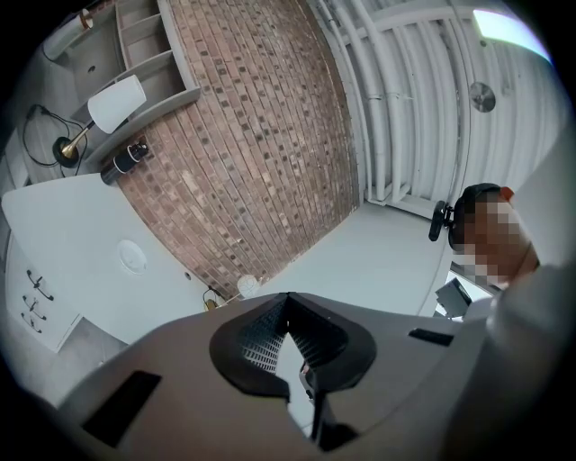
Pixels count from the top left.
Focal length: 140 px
Operator: What's the camera depth reading for the spot at (299,107)? (Unit: millimetres) Return JSON.
Robot: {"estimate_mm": 767}
Operator: I'm checking: the spot at (400,180) further than 2000 mm from the camera? Return JSON.
Robot: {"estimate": false}
Operator: Say the depth of the spot at (270,273). (Unit: millimetres) Return JSON.
Robot: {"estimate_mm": 1176}
Operator: Find the difference in distance from the camera, the spot at (307,227) versus the spot at (225,122). (Unit: millimetres) Return JSON.
Robot: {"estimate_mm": 635}
Operator: How far from the camera would you say the spot at (310,283) is? (Unit: millimetres) Return JSON.
Robot: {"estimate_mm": 1122}
Operator: What's the as-the-crow-flies distance from the spot at (225,122) to the spot at (299,107)? (Unit: millimetres) Return JSON.
Robot: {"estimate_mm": 532}
Operator: So is the spot at (391,257) further from the camera than 710 mm, would you say? Return JSON.
Robot: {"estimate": true}
